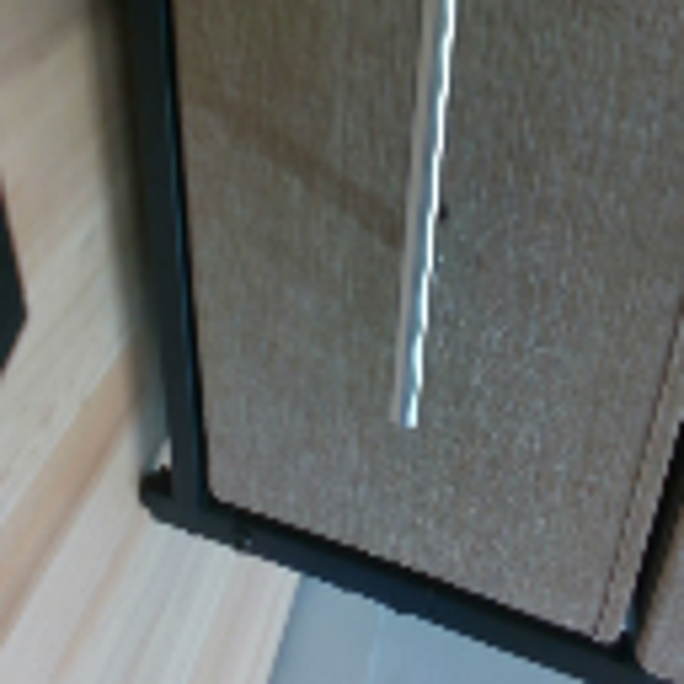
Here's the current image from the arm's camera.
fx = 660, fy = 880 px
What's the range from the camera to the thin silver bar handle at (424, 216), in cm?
20.8 cm

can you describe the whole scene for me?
it's a tilted close-up of a brownish-grey, woven-looking panel set in a black frame, with a shiny silver bar running along it. there's pale wood on the left and a light bluish-grey surface at the bottom.

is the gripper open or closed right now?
can't tell from this view

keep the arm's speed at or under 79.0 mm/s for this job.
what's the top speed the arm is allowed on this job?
79.0 mm/s

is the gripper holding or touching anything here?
i can't see it holding or touching anything in this view.

